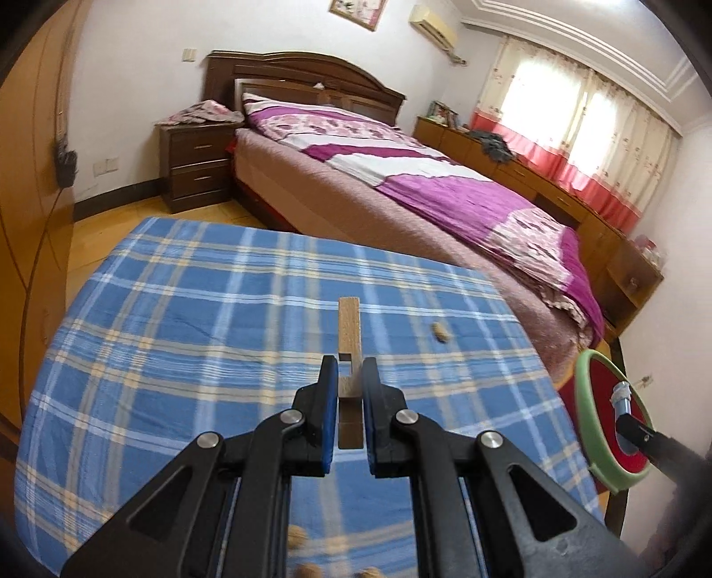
Q1. What distance is the spot at pixel (x=416, y=72) from the camera at? [cm] Digits only.
A1. 230.8

Q2. What distance is the spot at pixel (x=397, y=179) from the camera at? [cm] Digits only.
A2. 94.6

Q3. What distance is the spot at pixel (x=225, y=79) from the camera at? [cm] Digits only.
A3. 120.9

Q4. What distance is the spot at pixel (x=553, y=247) from the camera at? [cm] Digits only.
A4. 95.0

